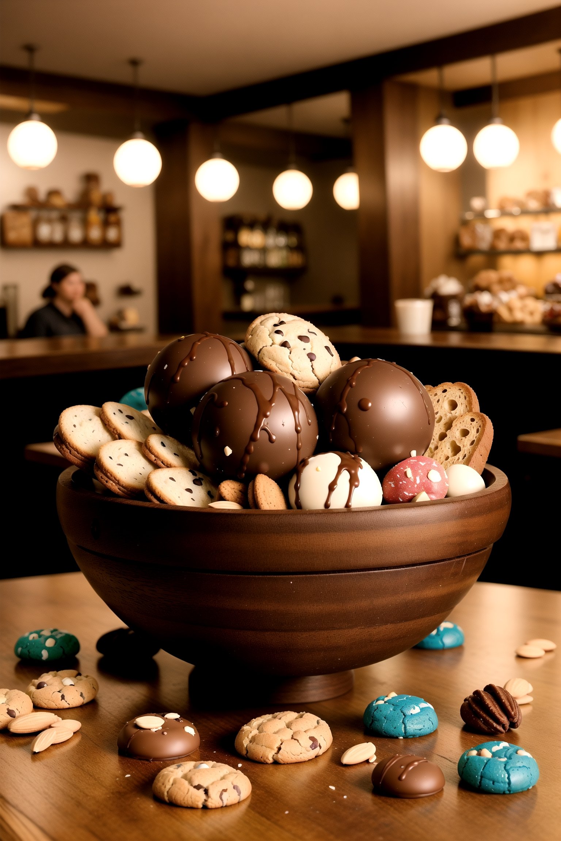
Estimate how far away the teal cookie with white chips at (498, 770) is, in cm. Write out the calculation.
Edge pixels: (457, 768), (538, 768)
Real size ≈ 6.3 cm
Size in the image = 538 - 457 = 81 px
Focal length ≈ 880 px
Distance = focal length · real size / size in the image = 880 · 6.3 / 81 = 68.4 cm
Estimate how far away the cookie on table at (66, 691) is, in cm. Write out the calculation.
Edge pixels: (25, 691), (98, 684)
Real size ≈ 7.1 cm
Size in the image = √((98 - 25)² + (691 - 684)²) = 73 px
Distance = focal length · real size / size in the image = 880 · 7.1 / 73 = 85.6 cm
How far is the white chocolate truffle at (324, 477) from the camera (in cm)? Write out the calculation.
Edge pixels: (288, 487), (380, 482)
Real size ≈ 8.1 cm
Size in the image = √((380 - 288)² + (487 - 482)²) = 92 px
Distance = focal length · real size / size in the image = 880 · 8.1 / 92 = 77.5 cm
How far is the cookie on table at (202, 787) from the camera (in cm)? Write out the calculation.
Edge pixels: (152, 784), (250, 784)
Real size ≈ 7.4 cm
Size in the image = 250 - 152 = 98 px
Distance = focal length · real size / size in the image = 880 · 7.4 / 98 = 66.4 cm
